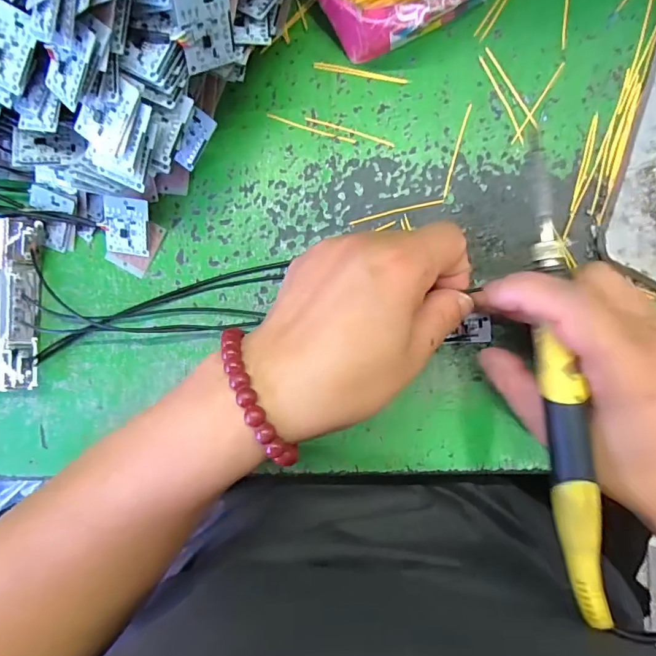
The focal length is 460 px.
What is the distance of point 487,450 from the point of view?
0.261 meters

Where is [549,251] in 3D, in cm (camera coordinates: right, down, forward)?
(9.7, -3.4, 20.2)

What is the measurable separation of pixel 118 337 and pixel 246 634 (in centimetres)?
17.3

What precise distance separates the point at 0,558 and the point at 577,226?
12.45 inches

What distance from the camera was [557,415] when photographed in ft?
0.650

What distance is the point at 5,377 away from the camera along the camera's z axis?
10.29 inches

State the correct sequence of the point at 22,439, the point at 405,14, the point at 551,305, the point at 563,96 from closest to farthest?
the point at 551,305 < the point at 405,14 < the point at 563,96 < the point at 22,439

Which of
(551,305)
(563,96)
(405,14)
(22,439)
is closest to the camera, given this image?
(551,305)

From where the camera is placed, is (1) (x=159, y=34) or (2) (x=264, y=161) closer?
(1) (x=159, y=34)

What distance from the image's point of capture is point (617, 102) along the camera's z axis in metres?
0.250

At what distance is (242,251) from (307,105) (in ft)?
0.299

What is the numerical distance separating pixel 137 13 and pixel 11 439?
0.241 metres

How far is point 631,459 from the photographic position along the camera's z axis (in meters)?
0.195

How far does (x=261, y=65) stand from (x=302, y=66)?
0.024m

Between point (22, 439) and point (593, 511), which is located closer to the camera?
point (593, 511)

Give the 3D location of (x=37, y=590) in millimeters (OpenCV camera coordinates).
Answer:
(-117, 106, 191)

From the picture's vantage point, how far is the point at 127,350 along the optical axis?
274mm

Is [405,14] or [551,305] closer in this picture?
[551,305]

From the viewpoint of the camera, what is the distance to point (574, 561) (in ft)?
0.640

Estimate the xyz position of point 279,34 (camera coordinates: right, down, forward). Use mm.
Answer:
(-27, -165, 257)

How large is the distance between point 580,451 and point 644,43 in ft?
0.729

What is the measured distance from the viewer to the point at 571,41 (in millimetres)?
251

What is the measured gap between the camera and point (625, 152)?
24.5 cm
